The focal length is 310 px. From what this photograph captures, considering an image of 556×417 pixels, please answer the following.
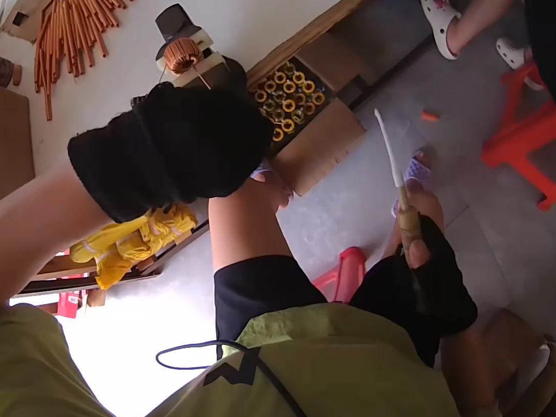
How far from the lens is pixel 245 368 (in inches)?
9.33

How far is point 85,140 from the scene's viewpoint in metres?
0.16

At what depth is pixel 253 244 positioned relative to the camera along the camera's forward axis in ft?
1.74

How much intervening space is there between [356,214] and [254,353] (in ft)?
2.56

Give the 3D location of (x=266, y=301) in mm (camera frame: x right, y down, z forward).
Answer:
(-13, 139, 459)

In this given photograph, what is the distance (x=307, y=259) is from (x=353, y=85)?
22.66 inches

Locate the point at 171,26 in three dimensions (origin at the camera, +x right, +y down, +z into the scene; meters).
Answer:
(-0.098, -0.184, 0.263)

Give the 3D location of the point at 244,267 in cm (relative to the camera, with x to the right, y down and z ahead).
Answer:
(-5.3, 9.8, 51.0)

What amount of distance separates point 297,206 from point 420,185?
1.337 ft

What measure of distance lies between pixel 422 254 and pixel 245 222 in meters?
0.33

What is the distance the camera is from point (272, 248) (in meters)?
0.55

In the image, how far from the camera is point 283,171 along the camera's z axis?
90.2cm

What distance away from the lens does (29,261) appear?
0.17 meters

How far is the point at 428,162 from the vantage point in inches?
36.50

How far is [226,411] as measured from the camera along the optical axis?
0.19m

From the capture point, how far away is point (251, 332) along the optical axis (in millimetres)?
430
